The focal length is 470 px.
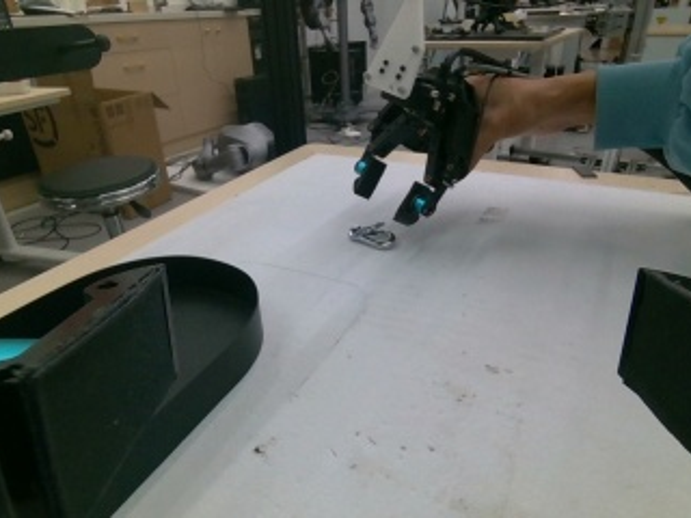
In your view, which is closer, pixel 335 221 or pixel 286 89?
pixel 335 221

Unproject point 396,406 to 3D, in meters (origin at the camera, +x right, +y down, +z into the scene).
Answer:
(0.029, 0.084, 0.265)

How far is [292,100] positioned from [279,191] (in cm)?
97.8

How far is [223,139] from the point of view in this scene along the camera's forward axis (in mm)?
2450

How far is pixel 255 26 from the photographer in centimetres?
340.3

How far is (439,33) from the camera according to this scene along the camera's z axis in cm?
212.0

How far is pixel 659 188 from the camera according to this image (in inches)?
21.50

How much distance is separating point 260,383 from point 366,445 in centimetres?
8.0

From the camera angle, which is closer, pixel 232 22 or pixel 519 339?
pixel 519 339

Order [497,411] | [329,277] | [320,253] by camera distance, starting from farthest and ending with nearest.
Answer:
[320,253] → [329,277] → [497,411]

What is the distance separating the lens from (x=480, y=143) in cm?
41.7

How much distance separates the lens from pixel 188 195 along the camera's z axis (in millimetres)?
2356

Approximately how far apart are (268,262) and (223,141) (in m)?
2.194

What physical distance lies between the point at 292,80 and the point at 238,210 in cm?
103.4

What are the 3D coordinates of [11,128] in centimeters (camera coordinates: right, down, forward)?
(-150.9, -59.1, 211.6)

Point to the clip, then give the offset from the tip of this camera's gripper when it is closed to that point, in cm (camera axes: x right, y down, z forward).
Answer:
(374, 236), offset (1.7, -2.9, 33.4)

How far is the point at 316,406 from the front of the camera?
26.8 cm

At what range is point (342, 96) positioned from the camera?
3.600m
